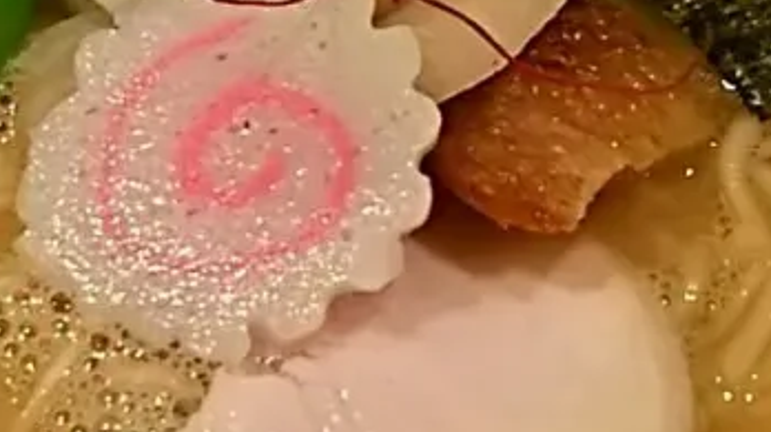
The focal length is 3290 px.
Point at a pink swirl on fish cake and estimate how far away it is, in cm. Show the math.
Pixel: (229, 167)
Endpoints: (29, 251), (415, 91)
Span in pixels = √((415 − 29)² + (251 − 91)²) = 418 px
True span ≈ 3.8 cm
Distance = focal length × true span ÷ span in pixels = 3290 × 3.8 ÷ 418 = 29.9 cm
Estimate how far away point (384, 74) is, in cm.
29.9
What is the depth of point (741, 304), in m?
0.31
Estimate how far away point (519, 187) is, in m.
0.30
